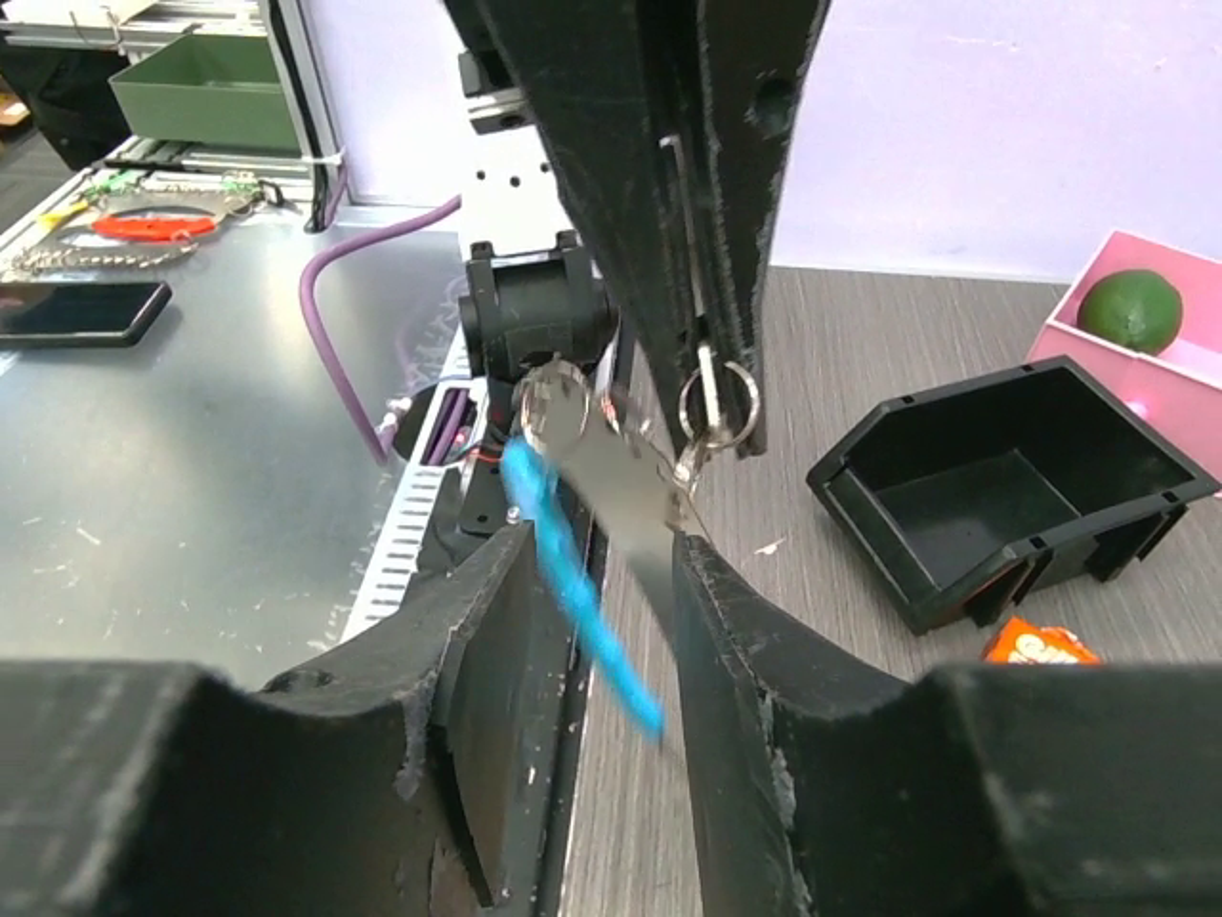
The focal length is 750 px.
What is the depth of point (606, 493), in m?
0.15
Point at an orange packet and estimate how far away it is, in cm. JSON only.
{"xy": [1024, 644], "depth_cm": 39.1}
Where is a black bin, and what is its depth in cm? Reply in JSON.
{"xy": [990, 488], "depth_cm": 49.4}
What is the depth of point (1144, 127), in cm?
62.5
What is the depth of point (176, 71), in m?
0.90
